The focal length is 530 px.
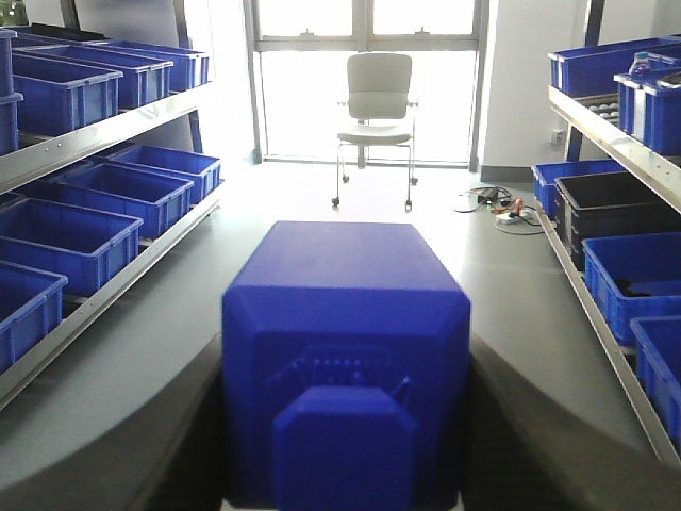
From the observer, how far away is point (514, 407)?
0.081 m

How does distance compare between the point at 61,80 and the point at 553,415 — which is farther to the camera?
the point at 61,80

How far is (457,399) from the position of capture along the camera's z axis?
0.304ft

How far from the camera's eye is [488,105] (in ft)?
11.429

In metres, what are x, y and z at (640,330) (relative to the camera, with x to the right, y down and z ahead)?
(0.724, 0.221, 1.274)

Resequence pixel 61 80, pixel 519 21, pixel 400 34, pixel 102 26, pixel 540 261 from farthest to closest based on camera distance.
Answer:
pixel 400 34 > pixel 519 21 > pixel 102 26 > pixel 540 261 > pixel 61 80

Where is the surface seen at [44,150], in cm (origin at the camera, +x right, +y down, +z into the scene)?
(-83.9, -25.2, 150.8)

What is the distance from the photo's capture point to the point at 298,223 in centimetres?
14.4

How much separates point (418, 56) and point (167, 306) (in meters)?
2.618

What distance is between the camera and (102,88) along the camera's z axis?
1760mm

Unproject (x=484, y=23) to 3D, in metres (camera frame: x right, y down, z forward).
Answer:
(0.978, -1.447, 3.551)

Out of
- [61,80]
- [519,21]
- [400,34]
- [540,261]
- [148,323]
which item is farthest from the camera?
[400,34]

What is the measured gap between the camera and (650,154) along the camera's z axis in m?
1.311

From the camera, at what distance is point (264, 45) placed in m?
3.945

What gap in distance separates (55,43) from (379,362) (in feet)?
8.281

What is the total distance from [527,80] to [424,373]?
3650mm

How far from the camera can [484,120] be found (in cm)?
357.3

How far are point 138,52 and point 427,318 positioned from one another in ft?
8.502

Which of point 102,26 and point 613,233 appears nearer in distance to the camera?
point 613,233

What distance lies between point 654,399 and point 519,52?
2621mm

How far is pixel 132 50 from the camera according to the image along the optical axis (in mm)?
2387

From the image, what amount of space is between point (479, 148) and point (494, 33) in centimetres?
77.3

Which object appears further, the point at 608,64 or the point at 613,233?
the point at 608,64
